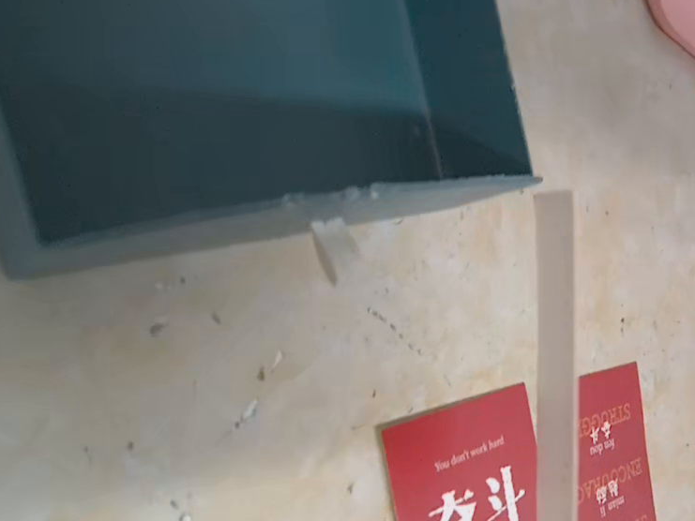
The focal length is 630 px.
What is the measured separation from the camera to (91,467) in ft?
0.773

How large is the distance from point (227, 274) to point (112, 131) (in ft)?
0.184

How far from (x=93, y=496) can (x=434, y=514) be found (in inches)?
5.48

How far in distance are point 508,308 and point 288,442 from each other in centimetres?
14.0

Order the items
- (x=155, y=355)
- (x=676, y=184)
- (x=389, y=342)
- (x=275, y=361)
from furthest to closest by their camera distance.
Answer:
(x=676, y=184), (x=389, y=342), (x=275, y=361), (x=155, y=355)

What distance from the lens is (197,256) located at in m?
0.264

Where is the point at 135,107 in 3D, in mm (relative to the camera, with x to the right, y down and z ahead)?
(-66, -47, 258)

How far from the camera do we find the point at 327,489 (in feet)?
0.895

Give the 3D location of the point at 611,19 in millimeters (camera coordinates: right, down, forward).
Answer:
(185, -161, 433)

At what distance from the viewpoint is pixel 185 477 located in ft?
0.813

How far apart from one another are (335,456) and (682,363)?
29.5 cm

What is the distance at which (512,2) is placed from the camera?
1.246ft

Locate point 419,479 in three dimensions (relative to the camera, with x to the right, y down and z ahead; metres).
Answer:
(0.033, 0.097, 0.293)

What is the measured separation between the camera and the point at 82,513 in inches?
9.11

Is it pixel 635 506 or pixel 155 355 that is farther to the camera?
pixel 635 506

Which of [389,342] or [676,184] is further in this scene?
[676,184]

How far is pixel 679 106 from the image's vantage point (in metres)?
0.467

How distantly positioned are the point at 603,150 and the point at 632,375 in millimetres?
145

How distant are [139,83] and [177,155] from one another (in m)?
0.024

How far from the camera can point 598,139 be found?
407mm

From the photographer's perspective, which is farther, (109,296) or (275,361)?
(275,361)

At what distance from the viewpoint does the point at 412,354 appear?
305 millimetres

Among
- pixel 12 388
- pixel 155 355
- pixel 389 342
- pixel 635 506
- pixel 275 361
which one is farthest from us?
pixel 635 506
